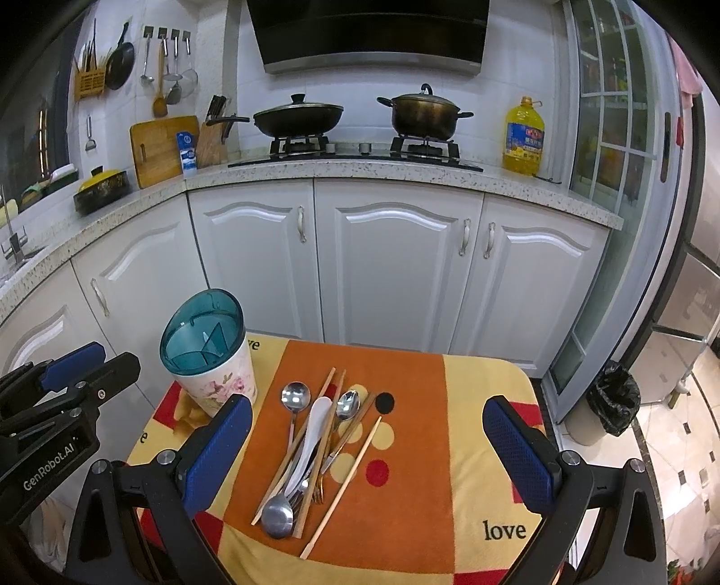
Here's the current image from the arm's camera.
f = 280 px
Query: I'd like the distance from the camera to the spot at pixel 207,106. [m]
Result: 0.845
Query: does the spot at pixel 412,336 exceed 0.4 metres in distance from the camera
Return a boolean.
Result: True
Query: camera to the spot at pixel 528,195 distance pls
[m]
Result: 0.556
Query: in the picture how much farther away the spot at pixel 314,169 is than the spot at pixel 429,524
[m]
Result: 0.381
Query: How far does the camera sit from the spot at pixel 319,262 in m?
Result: 0.809
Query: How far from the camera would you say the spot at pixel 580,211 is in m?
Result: 0.536
